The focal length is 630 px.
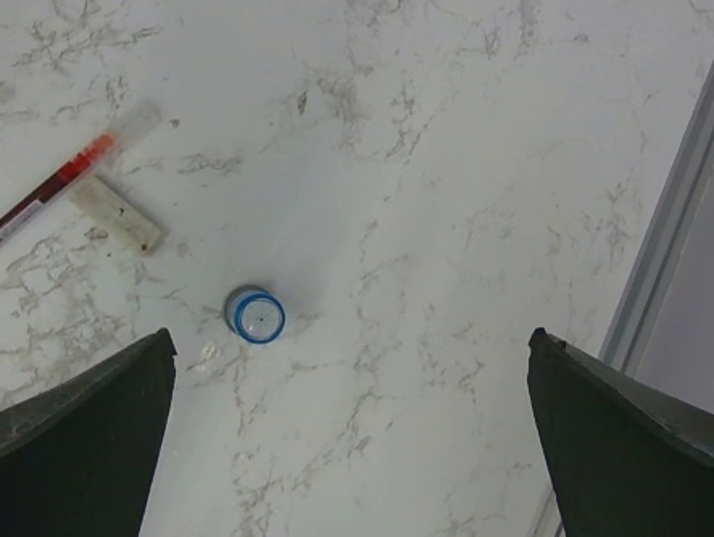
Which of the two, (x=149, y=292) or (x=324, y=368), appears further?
(x=324, y=368)

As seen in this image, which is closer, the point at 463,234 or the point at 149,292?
the point at 149,292

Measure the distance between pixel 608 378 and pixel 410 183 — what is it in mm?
326

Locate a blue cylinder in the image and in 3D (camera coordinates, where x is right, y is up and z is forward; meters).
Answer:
(255, 315), at (-0.055, -0.025, 0.340)

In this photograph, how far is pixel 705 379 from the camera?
1.543ft

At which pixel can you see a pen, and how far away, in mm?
[34,202], 359 mm

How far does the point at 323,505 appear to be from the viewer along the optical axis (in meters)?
0.42

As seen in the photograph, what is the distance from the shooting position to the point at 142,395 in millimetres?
129

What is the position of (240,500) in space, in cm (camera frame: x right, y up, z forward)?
(-7.4, -14.8, 40.3)

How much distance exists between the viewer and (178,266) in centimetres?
38.8

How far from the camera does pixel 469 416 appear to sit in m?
0.45

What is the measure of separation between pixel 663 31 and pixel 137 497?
509 mm

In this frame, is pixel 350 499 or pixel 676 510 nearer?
pixel 676 510

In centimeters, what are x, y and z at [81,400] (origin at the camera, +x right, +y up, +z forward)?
(-4.5, -2.1, 10.2)

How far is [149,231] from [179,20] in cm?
13.2

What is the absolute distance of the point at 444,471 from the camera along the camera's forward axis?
0.44m

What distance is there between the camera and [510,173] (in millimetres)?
449

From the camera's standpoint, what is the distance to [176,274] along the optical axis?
38.8 centimetres

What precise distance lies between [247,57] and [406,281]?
179 mm
